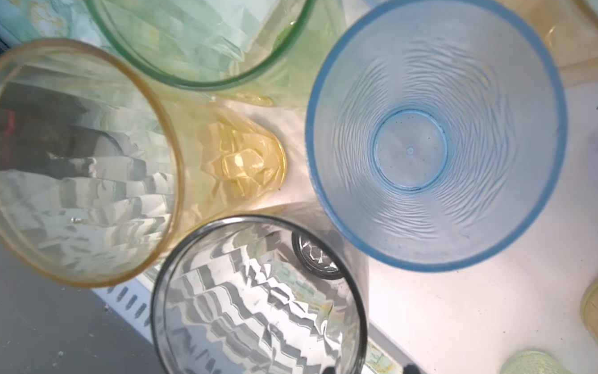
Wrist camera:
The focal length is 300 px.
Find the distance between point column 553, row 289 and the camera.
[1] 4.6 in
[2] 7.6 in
2
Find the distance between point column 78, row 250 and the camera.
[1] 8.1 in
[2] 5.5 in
2
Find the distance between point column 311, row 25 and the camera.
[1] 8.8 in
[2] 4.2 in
2
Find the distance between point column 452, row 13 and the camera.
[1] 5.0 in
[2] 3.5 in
2
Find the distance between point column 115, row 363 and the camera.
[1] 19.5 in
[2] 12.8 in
2
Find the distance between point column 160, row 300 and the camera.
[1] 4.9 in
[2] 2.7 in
1
